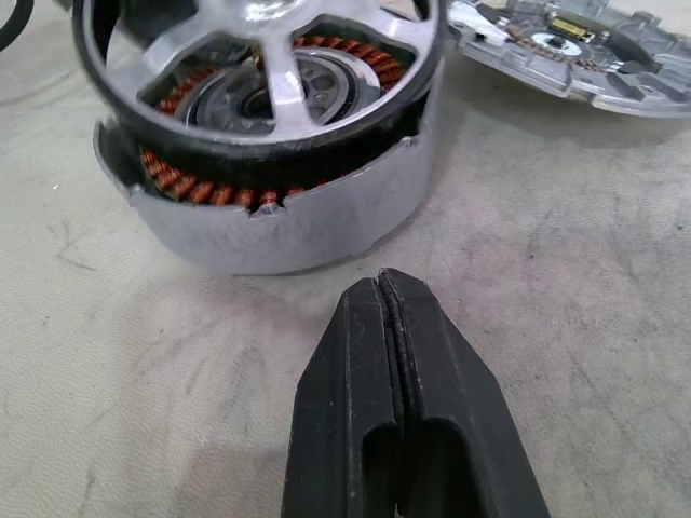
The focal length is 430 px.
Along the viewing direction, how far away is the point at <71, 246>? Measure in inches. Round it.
About 5 in.
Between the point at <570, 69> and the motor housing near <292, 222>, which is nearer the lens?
The motor housing near <292, 222> is nearer.
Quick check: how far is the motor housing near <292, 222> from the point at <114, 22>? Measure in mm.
Looks like 69 mm.
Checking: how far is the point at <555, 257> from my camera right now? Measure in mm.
98 mm from the camera.
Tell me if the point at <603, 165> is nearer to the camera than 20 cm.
Yes.
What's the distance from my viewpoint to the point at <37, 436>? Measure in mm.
83 mm or so.
